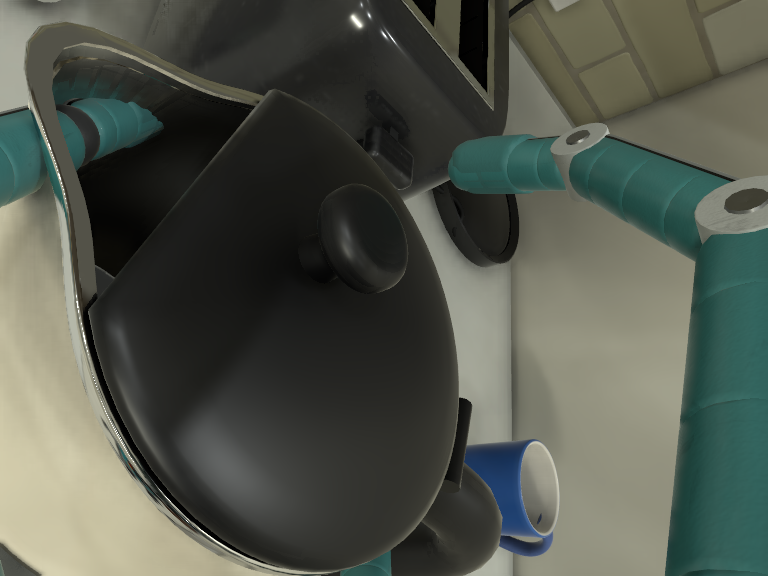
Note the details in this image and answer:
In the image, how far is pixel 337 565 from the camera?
11.9 centimetres

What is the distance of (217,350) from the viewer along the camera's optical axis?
0.106m

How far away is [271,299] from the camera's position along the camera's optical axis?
11.8cm

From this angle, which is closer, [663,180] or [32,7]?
[663,180]

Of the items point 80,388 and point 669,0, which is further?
point 669,0

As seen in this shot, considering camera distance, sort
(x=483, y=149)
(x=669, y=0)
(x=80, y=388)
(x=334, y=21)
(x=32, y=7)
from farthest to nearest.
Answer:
(x=669, y=0) > (x=32, y=7) > (x=334, y=21) > (x=483, y=149) > (x=80, y=388)

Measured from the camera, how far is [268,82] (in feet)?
0.981

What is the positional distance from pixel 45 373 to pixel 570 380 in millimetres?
637

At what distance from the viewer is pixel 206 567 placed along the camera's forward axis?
11.4 centimetres

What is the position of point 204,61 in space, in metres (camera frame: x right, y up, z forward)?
(-0.098, 0.124, 0.319)

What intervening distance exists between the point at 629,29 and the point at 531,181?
2.034ft

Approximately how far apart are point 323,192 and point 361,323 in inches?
1.33

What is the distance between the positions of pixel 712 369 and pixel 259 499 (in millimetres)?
77

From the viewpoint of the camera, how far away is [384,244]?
0.403 ft

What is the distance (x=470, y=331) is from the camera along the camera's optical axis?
65.8 cm

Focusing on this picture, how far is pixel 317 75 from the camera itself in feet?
0.947

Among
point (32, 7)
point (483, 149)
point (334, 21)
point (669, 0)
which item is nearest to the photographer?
point (483, 149)

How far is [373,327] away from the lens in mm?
142

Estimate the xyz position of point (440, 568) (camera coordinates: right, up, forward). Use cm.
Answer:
(2.0, -10.1, 21.1)

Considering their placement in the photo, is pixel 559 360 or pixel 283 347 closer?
pixel 283 347

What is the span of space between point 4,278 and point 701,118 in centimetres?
76.8

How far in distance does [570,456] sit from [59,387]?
616 millimetres

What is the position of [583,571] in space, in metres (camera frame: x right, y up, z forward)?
(0.199, -0.282, 0.581)
